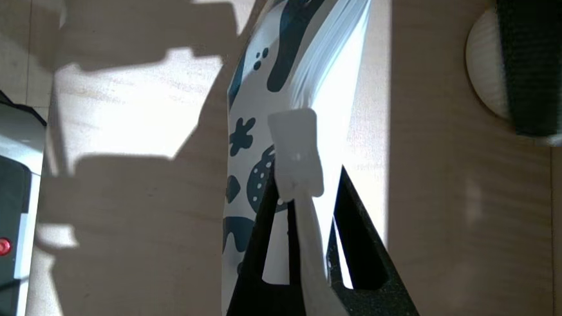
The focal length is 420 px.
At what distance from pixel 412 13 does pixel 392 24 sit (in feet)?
0.067

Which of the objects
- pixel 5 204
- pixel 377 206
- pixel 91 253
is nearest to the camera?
pixel 91 253

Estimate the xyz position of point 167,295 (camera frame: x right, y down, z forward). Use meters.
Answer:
(-0.062, 0.074, 0.219)

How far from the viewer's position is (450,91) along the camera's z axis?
30.9 centimetres

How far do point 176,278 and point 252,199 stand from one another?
0.118m

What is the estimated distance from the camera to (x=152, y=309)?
0.704ft

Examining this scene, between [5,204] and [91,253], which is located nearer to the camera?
[91,253]

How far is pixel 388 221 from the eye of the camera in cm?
27.3

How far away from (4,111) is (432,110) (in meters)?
0.702

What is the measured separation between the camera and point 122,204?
0.223 m

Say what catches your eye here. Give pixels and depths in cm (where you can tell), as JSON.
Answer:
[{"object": "white spatula", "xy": [301, 160]}, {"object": "printed bag", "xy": [269, 101], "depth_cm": 13.3}]

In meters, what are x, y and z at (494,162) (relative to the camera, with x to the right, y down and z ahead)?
(0.158, 0.004, 0.310)

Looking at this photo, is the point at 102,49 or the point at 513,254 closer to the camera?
the point at 102,49

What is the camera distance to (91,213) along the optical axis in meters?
0.217

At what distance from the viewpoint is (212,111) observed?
247mm

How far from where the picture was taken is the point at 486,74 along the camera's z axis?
0.963ft

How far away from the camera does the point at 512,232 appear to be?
0.302 metres

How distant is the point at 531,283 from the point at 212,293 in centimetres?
22.9
